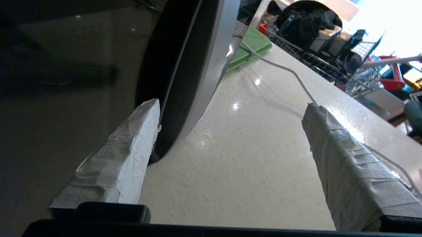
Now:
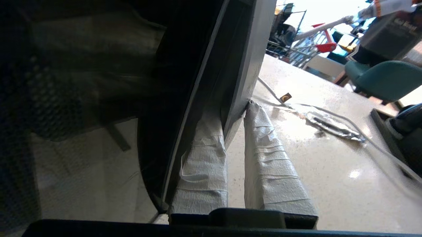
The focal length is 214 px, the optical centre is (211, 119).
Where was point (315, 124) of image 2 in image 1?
hidden
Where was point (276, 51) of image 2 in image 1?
[335, 76]
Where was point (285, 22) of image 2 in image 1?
[351, 49]
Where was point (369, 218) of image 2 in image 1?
out of view
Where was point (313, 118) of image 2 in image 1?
hidden
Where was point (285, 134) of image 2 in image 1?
hidden
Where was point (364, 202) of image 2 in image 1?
out of view
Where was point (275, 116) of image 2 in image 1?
hidden
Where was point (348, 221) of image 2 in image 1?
out of view
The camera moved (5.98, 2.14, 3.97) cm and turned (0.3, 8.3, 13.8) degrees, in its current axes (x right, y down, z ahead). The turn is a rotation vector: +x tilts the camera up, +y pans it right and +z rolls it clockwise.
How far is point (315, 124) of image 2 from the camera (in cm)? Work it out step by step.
Same point in image 1: hidden, so can't triangulate
Depth by eye ≈ 48.7 cm
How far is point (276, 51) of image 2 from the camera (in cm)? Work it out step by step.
Same point in image 1: (335, 76)
Lens distortion: small
Without the rotation = (335, 76) rotated by (-0.3, -8.3, -13.8) degrees = (284, 57)
Parallax in x = 284 − 276 = 8 px, too small to triangulate
Depth by eye ≈ 116.8 cm
